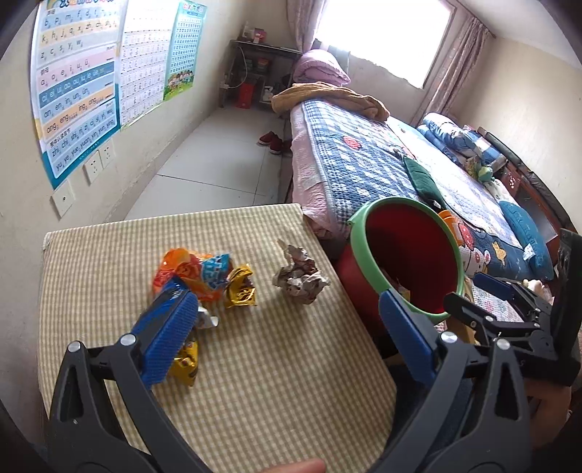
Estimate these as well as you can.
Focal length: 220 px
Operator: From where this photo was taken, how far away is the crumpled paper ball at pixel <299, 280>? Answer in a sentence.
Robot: The crumpled paper ball at pixel <299, 280> sits about 31cm away.
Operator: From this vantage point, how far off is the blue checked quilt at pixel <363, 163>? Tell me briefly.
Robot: Estimated at 66cm.
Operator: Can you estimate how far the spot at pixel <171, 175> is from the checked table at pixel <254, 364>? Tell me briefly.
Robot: Looks like 115cm.
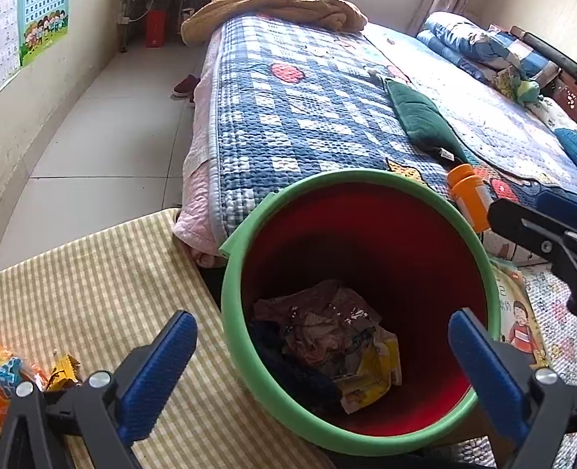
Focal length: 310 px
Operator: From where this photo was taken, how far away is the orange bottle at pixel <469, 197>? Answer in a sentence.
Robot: The orange bottle at pixel <469, 197> sits about 44cm away.
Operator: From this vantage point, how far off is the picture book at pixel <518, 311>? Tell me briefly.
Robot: Estimated at 43cm.
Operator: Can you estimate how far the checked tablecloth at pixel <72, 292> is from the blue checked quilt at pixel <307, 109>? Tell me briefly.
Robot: Looks like 46cm.
